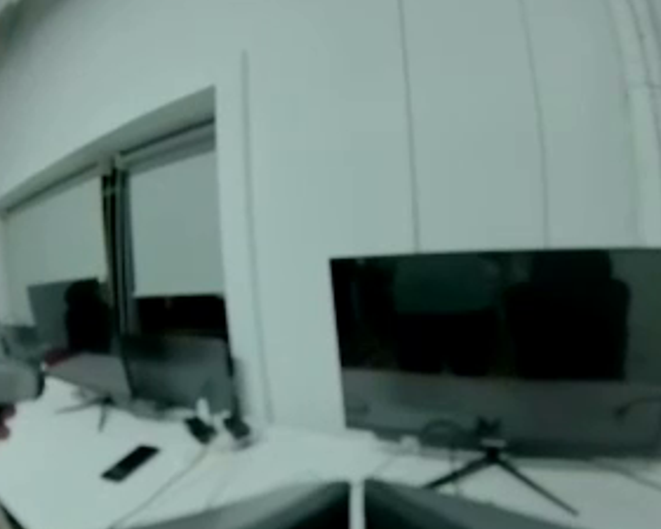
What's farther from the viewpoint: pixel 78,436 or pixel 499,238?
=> pixel 78,436
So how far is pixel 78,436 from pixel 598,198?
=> roughly 153.8 cm
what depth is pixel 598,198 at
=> roughly 66.6 cm
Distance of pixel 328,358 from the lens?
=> roughly 93.0 cm
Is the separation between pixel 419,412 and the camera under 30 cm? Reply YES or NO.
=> NO
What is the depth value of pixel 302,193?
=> roughly 94.8 cm
